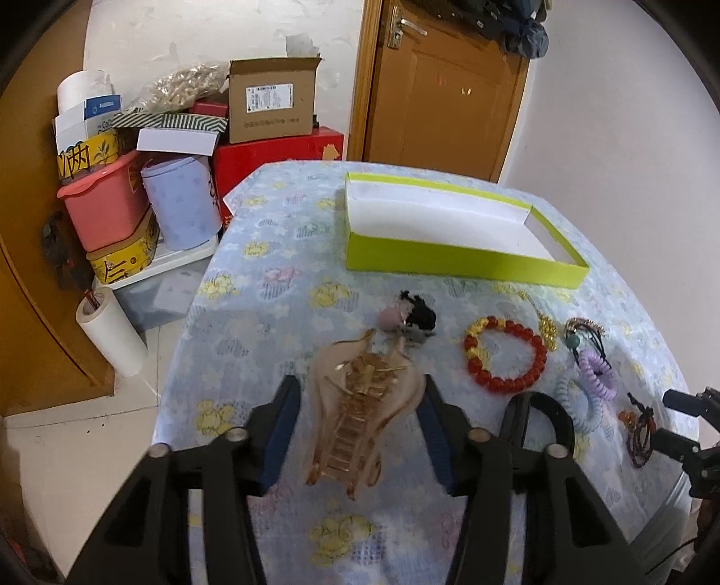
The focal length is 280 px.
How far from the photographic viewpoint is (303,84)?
1.859ft

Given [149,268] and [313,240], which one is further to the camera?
[149,268]

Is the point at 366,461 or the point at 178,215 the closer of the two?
the point at 366,461

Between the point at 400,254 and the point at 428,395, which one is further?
the point at 400,254

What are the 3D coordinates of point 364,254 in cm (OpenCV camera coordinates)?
(0.7, -4.3, 21.6)

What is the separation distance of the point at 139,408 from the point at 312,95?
1.006 m

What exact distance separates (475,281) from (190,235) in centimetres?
70.4

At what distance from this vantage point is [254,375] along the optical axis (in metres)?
0.150

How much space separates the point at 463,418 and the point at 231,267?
0.204m

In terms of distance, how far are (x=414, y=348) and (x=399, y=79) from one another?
1.022 m

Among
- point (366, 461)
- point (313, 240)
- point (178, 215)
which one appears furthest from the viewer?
point (178, 215)

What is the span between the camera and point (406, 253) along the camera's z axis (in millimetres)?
216

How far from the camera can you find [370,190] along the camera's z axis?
318mm

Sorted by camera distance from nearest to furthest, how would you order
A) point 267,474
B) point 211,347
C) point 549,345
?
point 267,474 → point 211,347 → point 549,345

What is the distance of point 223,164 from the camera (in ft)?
2.034

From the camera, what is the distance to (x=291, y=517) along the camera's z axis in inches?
3.88

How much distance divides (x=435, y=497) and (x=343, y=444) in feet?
0.208

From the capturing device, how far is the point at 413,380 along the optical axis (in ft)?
0.346

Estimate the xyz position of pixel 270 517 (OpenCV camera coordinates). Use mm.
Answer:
(-40, 96, 97)

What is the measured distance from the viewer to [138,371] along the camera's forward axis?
0.631m

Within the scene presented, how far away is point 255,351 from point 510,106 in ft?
5.132

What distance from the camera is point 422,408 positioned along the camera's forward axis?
102 millimetres

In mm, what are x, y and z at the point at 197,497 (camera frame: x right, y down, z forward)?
(-78, 93, 96)
